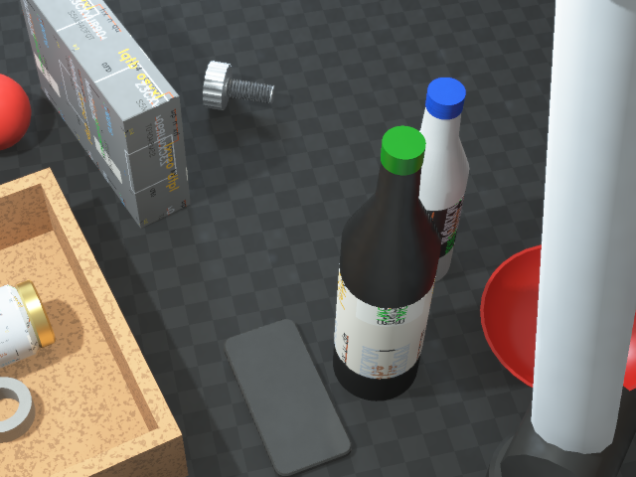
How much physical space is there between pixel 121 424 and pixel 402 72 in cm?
49.4

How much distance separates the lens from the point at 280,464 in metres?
0.970

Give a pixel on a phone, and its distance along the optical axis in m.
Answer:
(287, 398), 1.006 m

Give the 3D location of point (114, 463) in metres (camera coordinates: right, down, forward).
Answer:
(-0.156, 0.172, 0.895)

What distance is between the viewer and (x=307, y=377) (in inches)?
40.11

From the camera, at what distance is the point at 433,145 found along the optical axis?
949mm

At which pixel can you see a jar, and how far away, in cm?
(22,323), 98.3 cm

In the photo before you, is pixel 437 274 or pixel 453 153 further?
pixel 437 274

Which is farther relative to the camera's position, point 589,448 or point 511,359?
point 511,359

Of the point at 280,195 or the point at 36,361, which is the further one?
the point at 280,195

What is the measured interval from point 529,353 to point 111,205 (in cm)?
42.1

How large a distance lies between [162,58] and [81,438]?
45.1 centimetres

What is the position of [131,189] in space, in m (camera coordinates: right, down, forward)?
(-0.172, -0.045, 1.077)

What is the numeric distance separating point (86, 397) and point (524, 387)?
1.252 feet

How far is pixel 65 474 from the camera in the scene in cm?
88.8

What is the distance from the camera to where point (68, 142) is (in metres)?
1.179

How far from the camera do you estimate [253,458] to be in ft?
3.220

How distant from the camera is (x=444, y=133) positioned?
93.7 centimetres

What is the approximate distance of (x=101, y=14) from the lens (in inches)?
42.00
